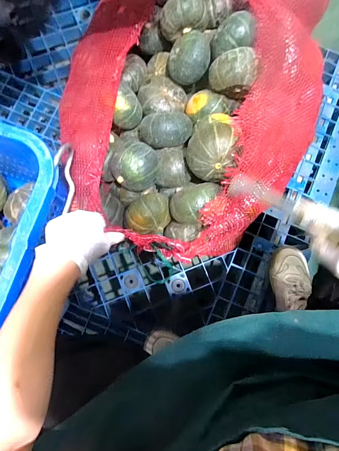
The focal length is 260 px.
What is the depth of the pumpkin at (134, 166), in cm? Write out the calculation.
Edge pixels: (136, 140), (136, 192)
Physical size ~ 9.1 cm
Apparent size = 192 - 140 = 52 px
Depth = focal length * physical size / apparent size = 260 * 9.1 / 52 = 45.5 cm
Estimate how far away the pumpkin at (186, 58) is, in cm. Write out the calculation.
Edge pixels: (189, 31), (189, 85)
Physical size ~ 10.6 cm
Apparent size = 85 - 31 = 54 px
Depth = focal length * physical size / apparent size = 260 * 10.6 / 54 = 51.0 cm
